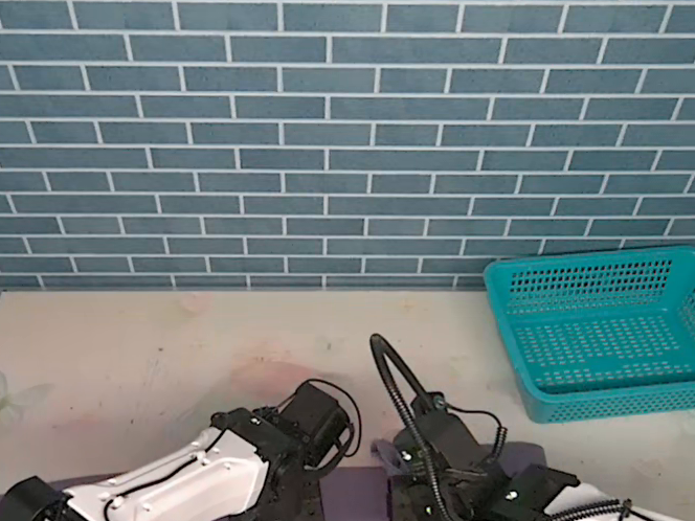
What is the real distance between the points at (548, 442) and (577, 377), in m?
0.145
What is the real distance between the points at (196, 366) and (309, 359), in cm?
16.8
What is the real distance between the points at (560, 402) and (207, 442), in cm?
54.9
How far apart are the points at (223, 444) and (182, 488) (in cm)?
7.7
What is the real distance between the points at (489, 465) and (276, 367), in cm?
51.4
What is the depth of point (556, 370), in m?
1.140
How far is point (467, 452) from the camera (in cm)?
68.0
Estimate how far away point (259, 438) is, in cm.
66.4
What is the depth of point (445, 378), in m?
1.144
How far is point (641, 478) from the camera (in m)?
1.020
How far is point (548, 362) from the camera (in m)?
1.151
